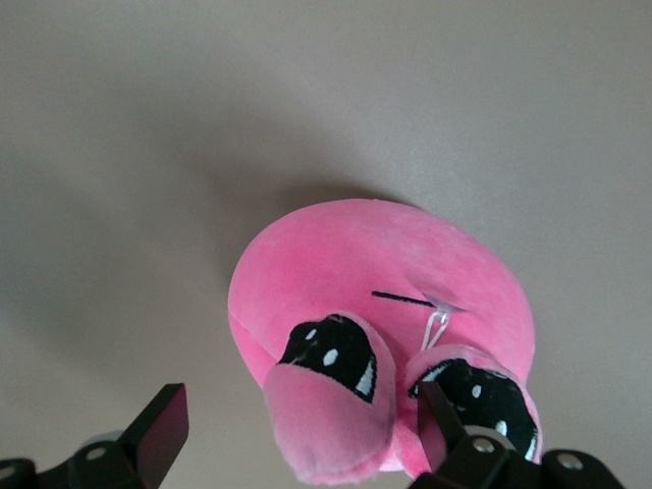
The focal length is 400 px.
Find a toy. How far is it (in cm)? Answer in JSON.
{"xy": [361, 297], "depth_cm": 21.7}
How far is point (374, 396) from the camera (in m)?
0.158
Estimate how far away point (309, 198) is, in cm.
29.4
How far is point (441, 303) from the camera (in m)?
0.219
